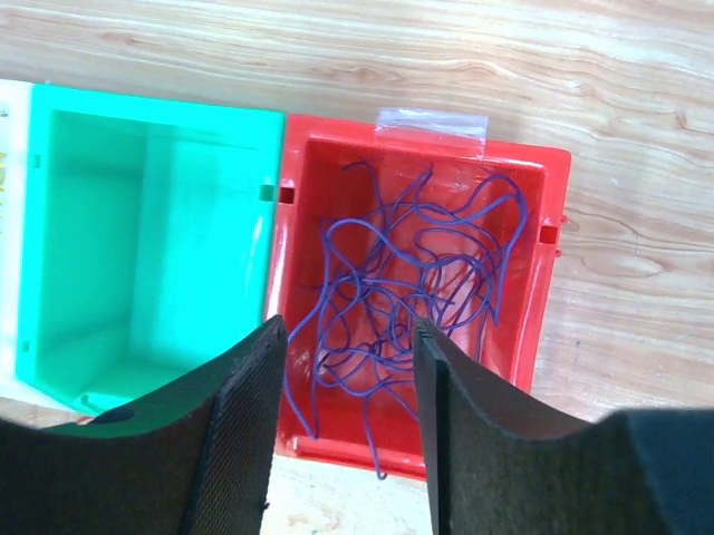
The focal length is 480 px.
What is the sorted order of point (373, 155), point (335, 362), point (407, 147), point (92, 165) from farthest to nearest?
point (335, 362) → point (92, 165) → point (373, 155) → point (407, 147)

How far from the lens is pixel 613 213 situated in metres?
0.262

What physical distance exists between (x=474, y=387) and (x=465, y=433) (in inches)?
0.61

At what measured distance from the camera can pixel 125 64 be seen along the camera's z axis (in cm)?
29.5

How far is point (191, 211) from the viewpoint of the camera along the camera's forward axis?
0.297 metres

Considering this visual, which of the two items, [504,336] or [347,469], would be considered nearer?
[504,336]

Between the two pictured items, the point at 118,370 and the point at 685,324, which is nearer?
the point at 685,324

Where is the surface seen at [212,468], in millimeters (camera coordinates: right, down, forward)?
(-24, 33, 80)

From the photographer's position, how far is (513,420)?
0.069 metres

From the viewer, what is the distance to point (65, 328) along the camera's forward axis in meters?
0.253

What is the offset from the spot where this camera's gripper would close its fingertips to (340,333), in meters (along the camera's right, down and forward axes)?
(-0.008, 0.021, 0.137)

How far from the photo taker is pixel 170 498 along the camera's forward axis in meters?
0.064

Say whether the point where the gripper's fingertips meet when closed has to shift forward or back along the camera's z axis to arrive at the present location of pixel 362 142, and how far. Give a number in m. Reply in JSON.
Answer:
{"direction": "forward", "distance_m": 0.051}

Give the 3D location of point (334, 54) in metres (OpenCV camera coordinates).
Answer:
(-0.013, -0.123, 0.276)

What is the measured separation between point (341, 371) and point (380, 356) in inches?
1.04

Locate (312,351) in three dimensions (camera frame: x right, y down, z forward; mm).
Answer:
(-24, 46, 266)

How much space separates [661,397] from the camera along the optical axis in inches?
10.57

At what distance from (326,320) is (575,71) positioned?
0.194 m

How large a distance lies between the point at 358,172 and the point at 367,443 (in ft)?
0.481

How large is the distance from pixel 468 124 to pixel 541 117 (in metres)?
0.091

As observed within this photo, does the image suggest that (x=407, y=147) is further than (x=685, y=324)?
No

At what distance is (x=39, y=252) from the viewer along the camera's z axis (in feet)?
0.754

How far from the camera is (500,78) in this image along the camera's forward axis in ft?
0.864

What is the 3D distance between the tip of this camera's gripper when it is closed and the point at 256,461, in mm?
51

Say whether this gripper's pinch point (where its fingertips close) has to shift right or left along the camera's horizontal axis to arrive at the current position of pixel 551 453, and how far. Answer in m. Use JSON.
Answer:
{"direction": "right", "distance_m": 0.020}

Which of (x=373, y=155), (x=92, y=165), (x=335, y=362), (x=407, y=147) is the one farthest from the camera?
(x=335, y=362)

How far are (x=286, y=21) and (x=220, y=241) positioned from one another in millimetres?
135
